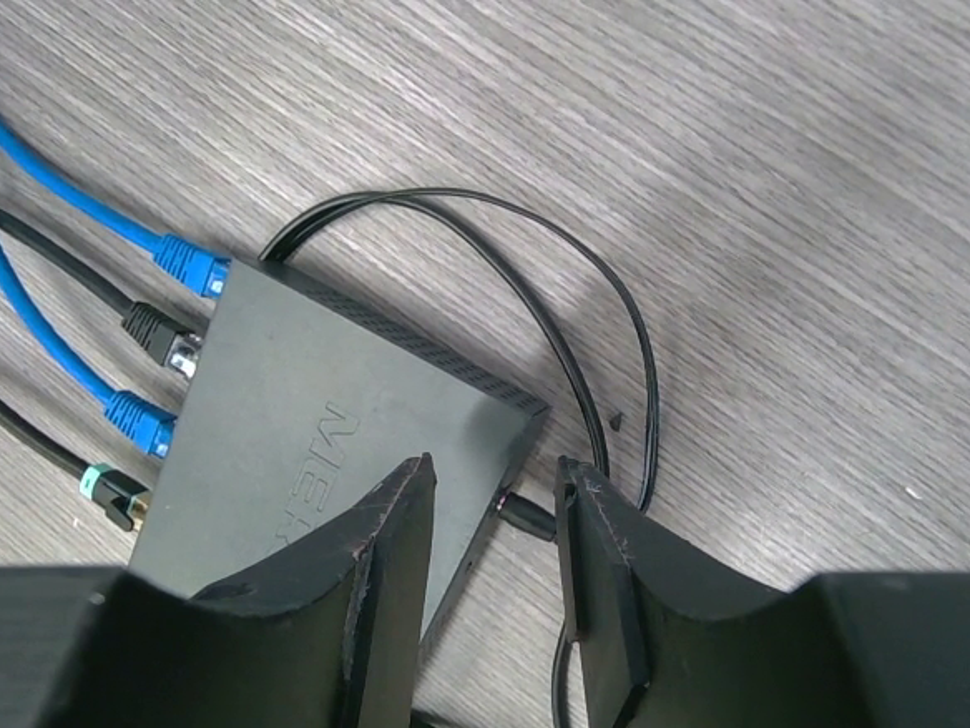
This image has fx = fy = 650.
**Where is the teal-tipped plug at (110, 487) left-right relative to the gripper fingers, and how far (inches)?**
left by 5.2 inches

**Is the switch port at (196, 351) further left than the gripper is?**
yes

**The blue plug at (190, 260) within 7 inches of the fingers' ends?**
yes

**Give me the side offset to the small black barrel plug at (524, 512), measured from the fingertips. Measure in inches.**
right by 0.3 inches

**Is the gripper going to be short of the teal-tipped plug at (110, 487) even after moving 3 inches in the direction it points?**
no

